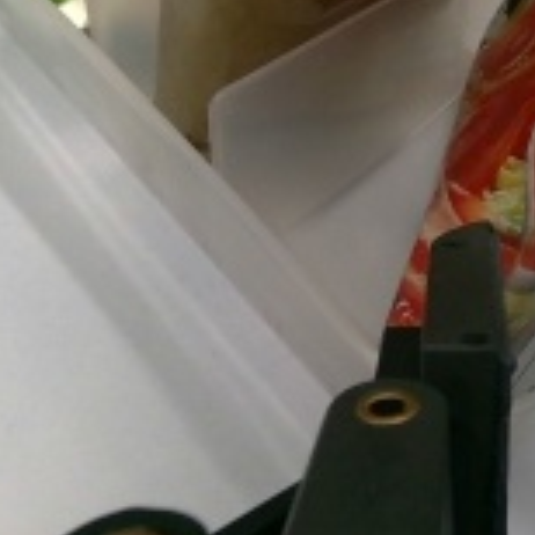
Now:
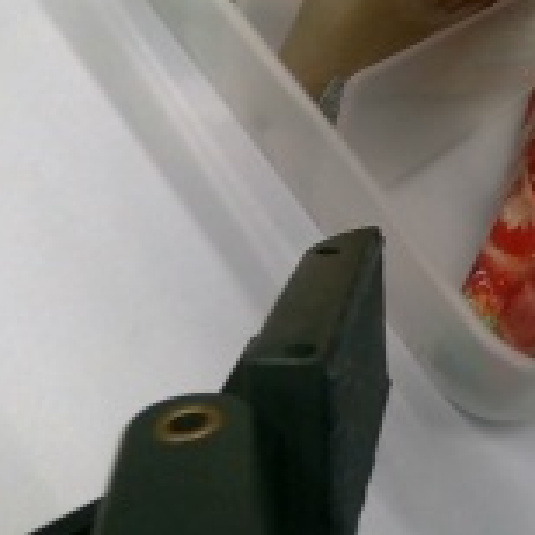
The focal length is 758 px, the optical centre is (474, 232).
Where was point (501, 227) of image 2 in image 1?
[421, 247]
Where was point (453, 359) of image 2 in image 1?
hidden
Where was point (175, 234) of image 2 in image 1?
[58, 305]
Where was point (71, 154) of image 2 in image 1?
out of view
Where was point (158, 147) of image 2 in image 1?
[37, 209]
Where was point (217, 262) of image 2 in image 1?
[108, 331]
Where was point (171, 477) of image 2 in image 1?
on the gripper
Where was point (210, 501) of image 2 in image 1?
on the gripper
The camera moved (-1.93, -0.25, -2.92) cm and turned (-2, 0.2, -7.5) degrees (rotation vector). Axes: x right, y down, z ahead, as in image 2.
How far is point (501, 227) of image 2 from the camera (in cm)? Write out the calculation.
Same point in image 1: (421, 247)
Lens distortion: small
With the camera's turn undone = (421, 247) rotated by (2, -0.2, 7.5) degrees = (419, 213)
Parallax in x = 419 - 501 = -82 px
Pixels from centre = 419 - 474 = -55 px
Depth = (focal length * move right - pixels from centre * move ahead) / parallax = (758 * (-1.93) - (-55) * (-2.92)) / (-82) = (-1462.94 - 160.6) / (-82) = -1623.54 / (-82) = 19.8 cm
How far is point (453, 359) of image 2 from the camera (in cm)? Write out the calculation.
Same point in image 1: hidden, so can't triangulate
Depth by eye: about 18.6 cm
